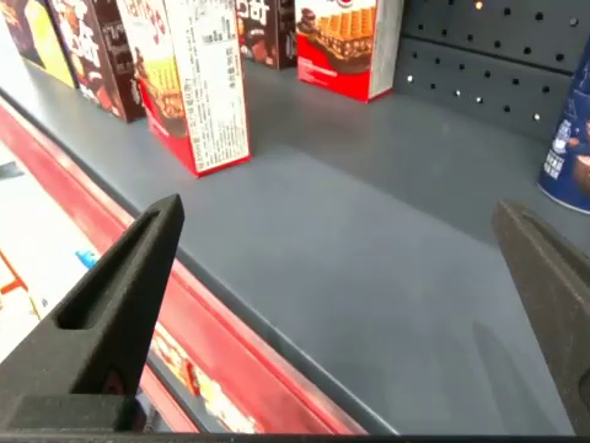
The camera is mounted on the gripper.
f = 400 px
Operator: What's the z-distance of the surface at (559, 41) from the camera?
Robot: Approximately 0.325 meters.
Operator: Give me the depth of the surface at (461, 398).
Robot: Approximately 0.189 meters.
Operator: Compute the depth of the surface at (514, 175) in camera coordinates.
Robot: Approximately 0.321 meters.
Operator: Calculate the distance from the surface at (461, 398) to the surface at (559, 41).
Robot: Approximately 0.306 meters.
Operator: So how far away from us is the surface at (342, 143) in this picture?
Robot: Approximately 0.362 meters.
